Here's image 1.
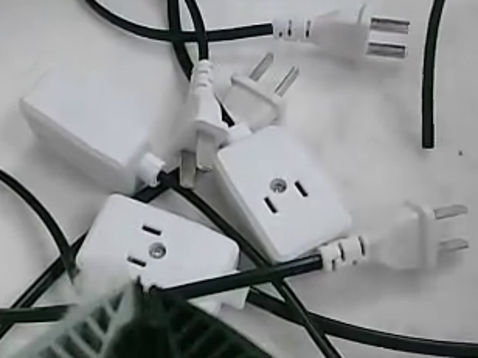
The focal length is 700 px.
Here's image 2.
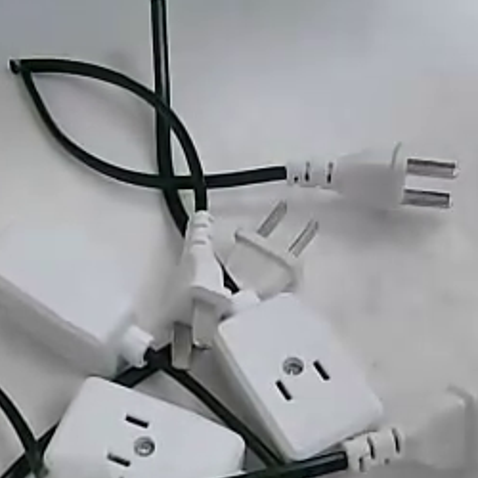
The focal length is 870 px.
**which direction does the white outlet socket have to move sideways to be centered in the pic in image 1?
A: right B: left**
A

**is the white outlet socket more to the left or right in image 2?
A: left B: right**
A

